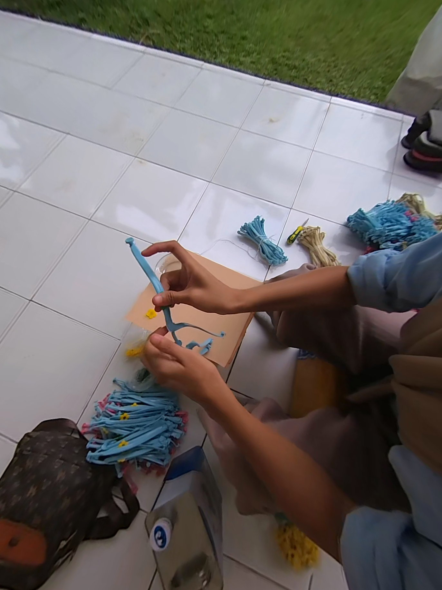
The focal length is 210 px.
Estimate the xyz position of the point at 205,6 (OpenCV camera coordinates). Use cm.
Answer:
(-12.7, -229.2, 164.4)

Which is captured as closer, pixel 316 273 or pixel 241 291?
pixel 241 291

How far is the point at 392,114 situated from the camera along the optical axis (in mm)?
1084

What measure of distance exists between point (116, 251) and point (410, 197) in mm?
1362

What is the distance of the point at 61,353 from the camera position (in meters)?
0.877

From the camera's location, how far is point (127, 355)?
2.314ft

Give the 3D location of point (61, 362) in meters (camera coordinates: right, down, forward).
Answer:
(-0.670, 0.285, 0.867)

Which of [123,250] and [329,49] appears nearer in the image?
[123,250]

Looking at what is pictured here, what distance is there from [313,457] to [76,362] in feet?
3.108

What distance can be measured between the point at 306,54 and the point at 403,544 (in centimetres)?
244.8

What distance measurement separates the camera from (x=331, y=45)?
59.72 inches

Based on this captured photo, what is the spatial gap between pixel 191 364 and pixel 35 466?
0.588 metres

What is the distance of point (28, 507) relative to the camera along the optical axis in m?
0.471

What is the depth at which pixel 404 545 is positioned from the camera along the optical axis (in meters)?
0.178

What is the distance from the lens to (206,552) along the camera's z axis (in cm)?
40.5

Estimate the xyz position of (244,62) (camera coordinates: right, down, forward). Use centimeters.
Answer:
(17.7, -177.9, 158.4)

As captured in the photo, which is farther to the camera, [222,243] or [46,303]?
[46,303]

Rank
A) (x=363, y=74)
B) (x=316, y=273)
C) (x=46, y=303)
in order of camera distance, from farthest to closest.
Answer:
(x=363, y=74) → (x=46, y=303) → (x=316, y=273)

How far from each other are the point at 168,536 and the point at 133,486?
29.8 cm

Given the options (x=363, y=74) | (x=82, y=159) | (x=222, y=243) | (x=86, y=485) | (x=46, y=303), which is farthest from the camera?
(x=363, y=74)

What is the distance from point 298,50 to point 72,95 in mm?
1624

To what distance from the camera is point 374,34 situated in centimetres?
164.6

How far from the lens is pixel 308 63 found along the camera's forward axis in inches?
61.92
